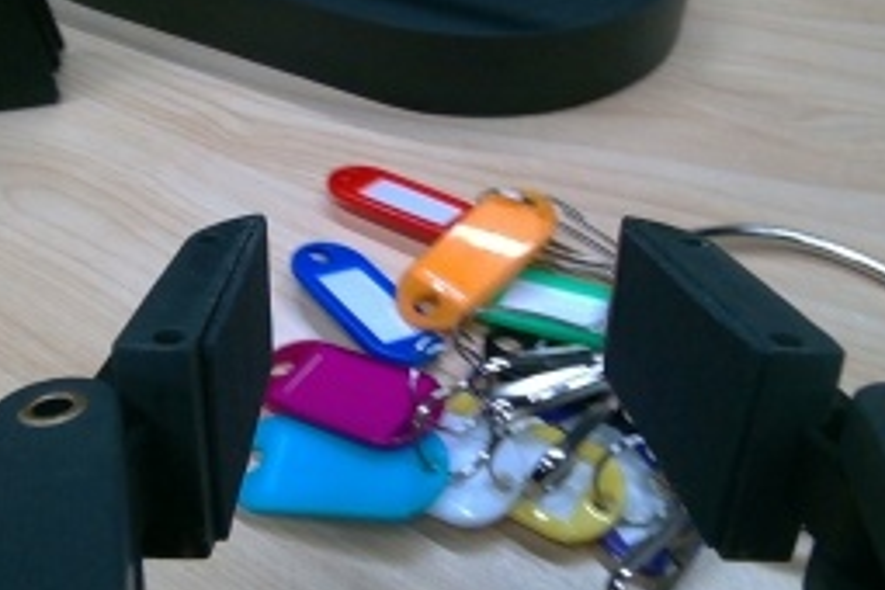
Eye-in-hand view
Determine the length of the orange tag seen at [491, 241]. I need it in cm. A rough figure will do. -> 5 centimetres
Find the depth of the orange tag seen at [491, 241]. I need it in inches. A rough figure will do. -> 7 inches
